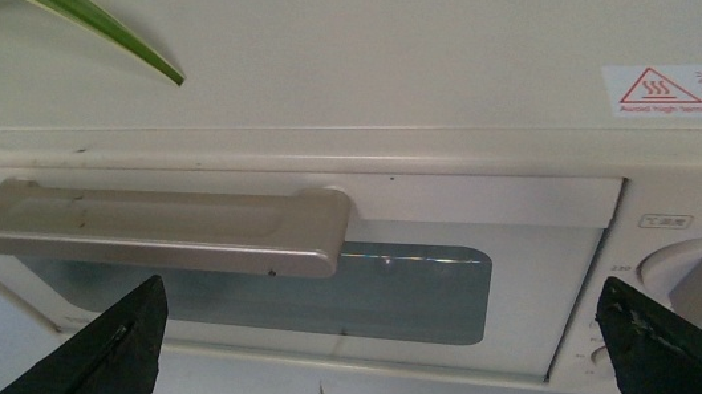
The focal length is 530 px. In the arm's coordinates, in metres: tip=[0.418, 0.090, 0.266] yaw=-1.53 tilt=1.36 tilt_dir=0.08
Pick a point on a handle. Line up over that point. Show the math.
Handle: pixel (167, 224)
Spot straight below the gripper: (382, 347)
Offset right in the picture ≈ -0.065 m
Offset up in the picture ≈ 0.052 m
Picture right, in the arm's axes = (cos(yaw), sin(yaw)) = (cos(-1.53), sin(-1.53)) = (0.041, -0.999)
Picture up, in the arm's axes = (-sin(yaw), cos(yaw)) = (0.999, 0.041)
Move = offset right × picture right + offset up × picture up = -0.065 × (0.041, -0.999) + 0.052 × (0.999, 0.041) = (0.049, 0.067) m
Goal = tip + move = (0.418, 0.090) + (0.049, 0.067) = (0.467, 0.157) m
Distance to move = √(0.049² + 0.067²) = 0.083 m
Already lined up (within 0.02 m)? 0.083 ≥ 0.02, so no
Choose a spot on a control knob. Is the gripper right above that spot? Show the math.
Control knob: pixel (697, 284)
Spot straight below the gripper: (382, 347)
Offset right in the picture ≈ 0.095 m
Offset up in the picture ≈ 0.037 m
Picture right, in the arm's axes = (cos(yaw), sin(yaw)) = (cos(-1.53), sin(-1.53)) = (0.041, -0.999)
Picture up, in the arm's axes = (-sin(yaw), cos(yaw)) = (0.999, 0.041)
Move = offset right × picture right + offset up × picture up = 0.095 × (0.041, -0.999) + 0.037 × (0.999, 0.041) = (0.041, -0.093) m
Goal = tip + move = (0.418, 0.090) + (0.041, -0.093) = (0.459, -0.003) m
Distance to move = √(0.041² + (-0.093)²) = 0.102 m
Lined up (within 0.02 m)? 0.102 ≥ 0.02, so no
